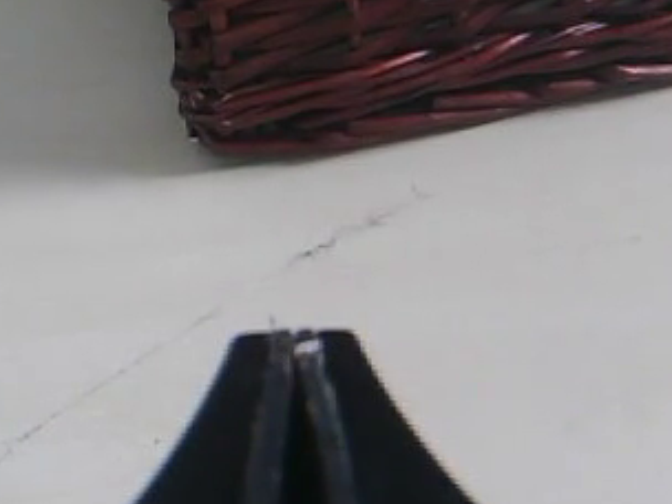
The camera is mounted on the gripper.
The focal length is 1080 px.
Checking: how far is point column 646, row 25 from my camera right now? 0.415 m
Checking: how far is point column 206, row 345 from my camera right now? 0.353 m
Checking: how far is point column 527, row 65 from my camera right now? 0.413 m
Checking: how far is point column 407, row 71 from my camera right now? 0.398 m
